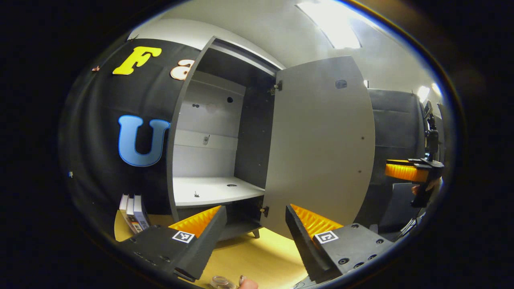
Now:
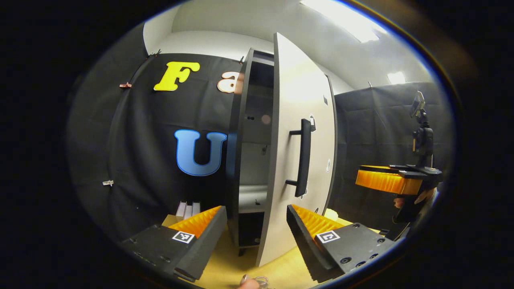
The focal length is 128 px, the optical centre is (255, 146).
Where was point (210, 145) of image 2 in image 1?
[152, 133]
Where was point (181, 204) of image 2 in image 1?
[124, 196]
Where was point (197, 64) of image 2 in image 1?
[160, 50]
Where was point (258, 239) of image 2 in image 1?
hidden
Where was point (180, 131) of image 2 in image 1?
[124, 116]
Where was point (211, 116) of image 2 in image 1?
[157, 102]
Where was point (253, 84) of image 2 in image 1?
[205, 72]
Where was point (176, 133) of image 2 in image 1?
[120, 119]
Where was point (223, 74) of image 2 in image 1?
[180, 61]
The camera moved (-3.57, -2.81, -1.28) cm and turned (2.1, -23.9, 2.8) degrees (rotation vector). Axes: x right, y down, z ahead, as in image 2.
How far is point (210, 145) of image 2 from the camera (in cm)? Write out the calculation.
In image 1: (152, 133)
Lens distortion: too large to triangulate
Estimated depth: about 74.9 cm
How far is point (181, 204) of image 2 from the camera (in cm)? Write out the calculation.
In image 1: (124, 196)
Lens distortion: too large to triangulate
Estimated depth: about 46.5 cm
